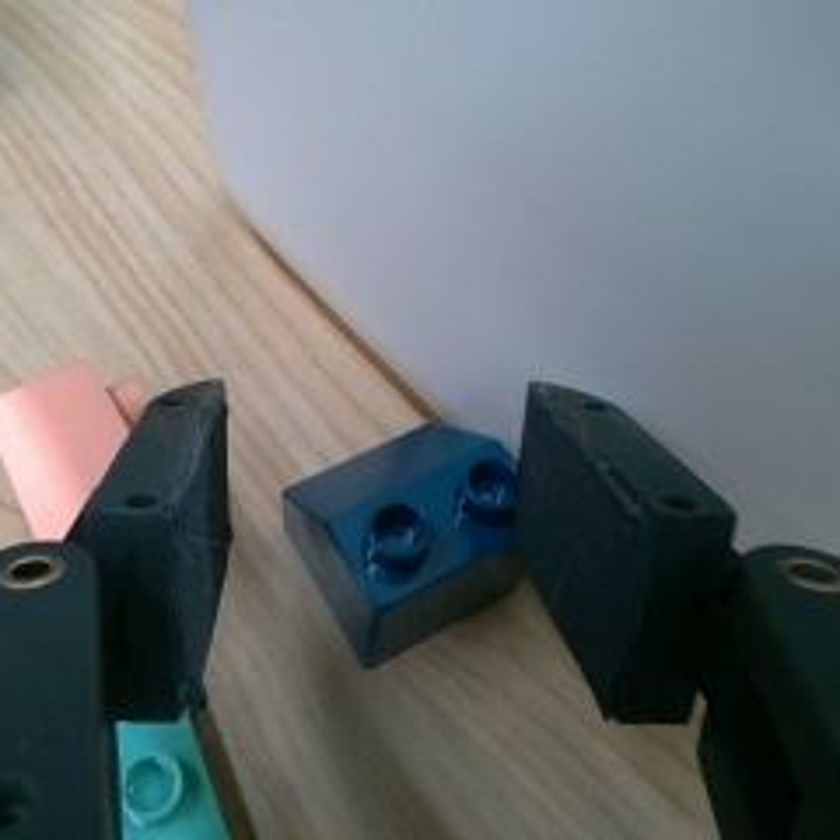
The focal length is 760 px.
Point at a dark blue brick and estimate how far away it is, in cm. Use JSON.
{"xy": [400, 516], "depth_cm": 10.7}
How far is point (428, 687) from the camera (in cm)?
12.8
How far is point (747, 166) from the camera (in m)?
0.074
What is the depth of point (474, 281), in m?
0.117
